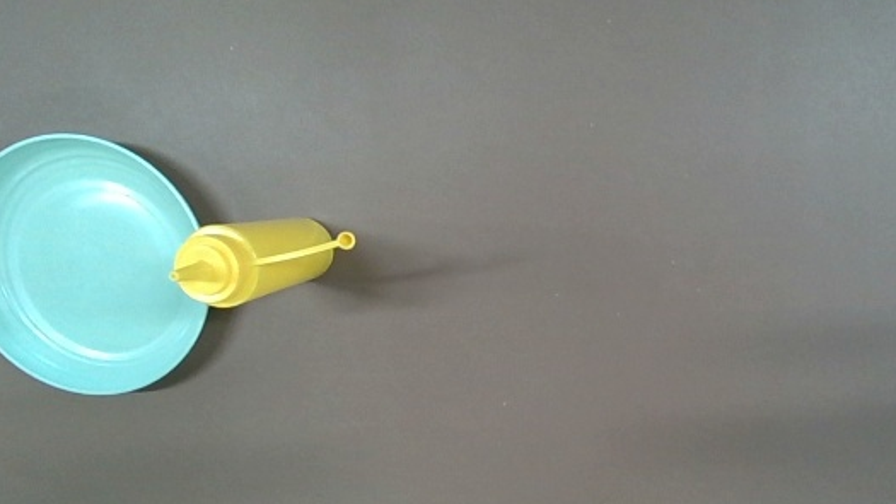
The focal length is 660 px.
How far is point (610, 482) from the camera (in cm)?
53.9
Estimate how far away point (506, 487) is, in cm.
54.4
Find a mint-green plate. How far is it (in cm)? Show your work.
Location: (79, 228)
Endpoints: (88, 137), (88, 393)
Span in the image = 393 - 137 = 256 px
Physical span ~ 19.7 cm
Distance from the camera = focal length * physical span / span in the image = 660 * 19.7 / 256 = 50.8 cm
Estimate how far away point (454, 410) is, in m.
0.532
